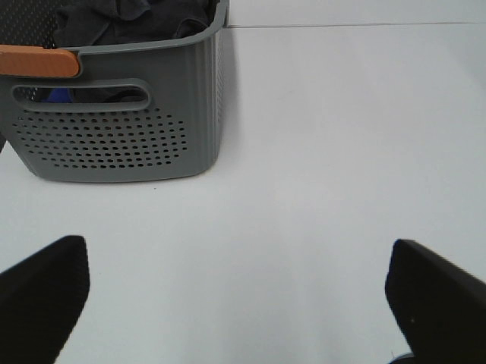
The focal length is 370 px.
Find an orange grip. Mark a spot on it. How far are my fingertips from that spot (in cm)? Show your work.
Where the fingertips would meet: at (241, 263), depth ≈ 12.1 cm
Orange grip: at (38, 61), depth ≈ 30.6 cm
Forward = object depth − fingertip depth = 30.6 − 12.1 = 18.5 cm
Right of the fingertips ≈ -16.4 cm
Down from the fingertips ≈ -11.6 cm
Distance = √(forward² + right² + down²) = √(18.5² + (-16.4)² + (-11.6)²) = 27.3 cm
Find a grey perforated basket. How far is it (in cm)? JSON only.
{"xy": [122, 129], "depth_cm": 38.0}
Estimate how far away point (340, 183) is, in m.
0.450
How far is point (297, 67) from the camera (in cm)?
60.0
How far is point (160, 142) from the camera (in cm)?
40.0
